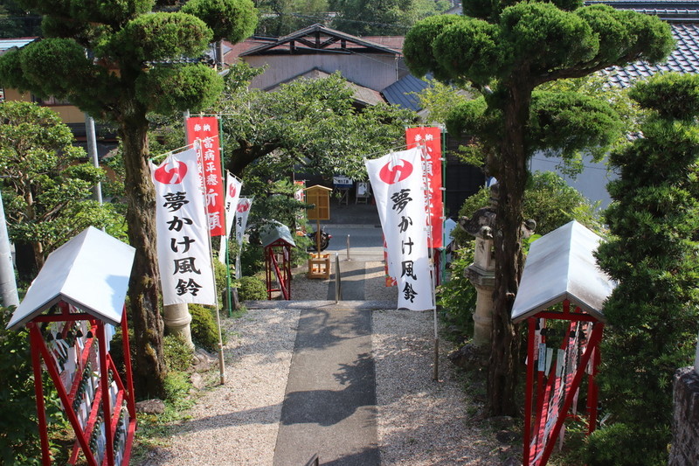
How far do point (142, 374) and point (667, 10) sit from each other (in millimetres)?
15555

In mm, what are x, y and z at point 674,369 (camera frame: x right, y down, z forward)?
(2281, 958, 4016)

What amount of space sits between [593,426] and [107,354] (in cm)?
498

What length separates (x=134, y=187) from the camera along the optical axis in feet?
23.7

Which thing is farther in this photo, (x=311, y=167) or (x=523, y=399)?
(x=311, y=167)

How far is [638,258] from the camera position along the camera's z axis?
4289 mm

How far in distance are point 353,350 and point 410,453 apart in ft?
10.3

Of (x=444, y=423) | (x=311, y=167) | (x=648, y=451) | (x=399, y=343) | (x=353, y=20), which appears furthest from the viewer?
(x=353, y=20)

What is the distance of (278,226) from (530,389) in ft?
31.1

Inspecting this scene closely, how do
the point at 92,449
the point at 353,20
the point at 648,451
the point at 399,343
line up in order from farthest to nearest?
the point at 353,20 > the point at 399,343 > the point at 92,449 > the point at 648,451

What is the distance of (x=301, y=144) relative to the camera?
12102mm

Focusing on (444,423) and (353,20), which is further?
(353,20)

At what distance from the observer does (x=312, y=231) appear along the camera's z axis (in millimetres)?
18609

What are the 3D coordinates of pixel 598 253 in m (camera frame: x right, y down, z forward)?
(2.00, 0.16, 4.60)

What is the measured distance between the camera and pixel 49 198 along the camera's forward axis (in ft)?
27.9

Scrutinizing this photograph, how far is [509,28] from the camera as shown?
564 cm

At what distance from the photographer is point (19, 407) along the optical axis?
5.28 m

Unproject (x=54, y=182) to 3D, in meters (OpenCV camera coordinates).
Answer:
(-4.49, -0.77, 8.70)

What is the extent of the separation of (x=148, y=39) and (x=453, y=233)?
796cm

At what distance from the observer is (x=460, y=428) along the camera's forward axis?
22.9 ft

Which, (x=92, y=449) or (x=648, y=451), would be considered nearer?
(x=648, y=451)

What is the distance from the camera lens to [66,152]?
349 inches

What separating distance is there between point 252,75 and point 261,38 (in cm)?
1834
